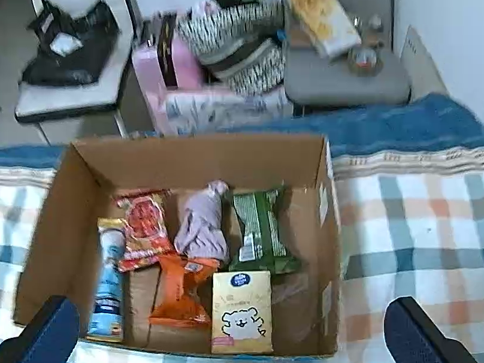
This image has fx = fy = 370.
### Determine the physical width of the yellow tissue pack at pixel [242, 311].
6.2 cm.

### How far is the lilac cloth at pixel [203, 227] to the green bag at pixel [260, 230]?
6.7 cm.

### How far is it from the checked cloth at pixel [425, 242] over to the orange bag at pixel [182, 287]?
30.1 cm.

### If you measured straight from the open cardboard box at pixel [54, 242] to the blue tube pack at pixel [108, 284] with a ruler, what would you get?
8.2 cm.

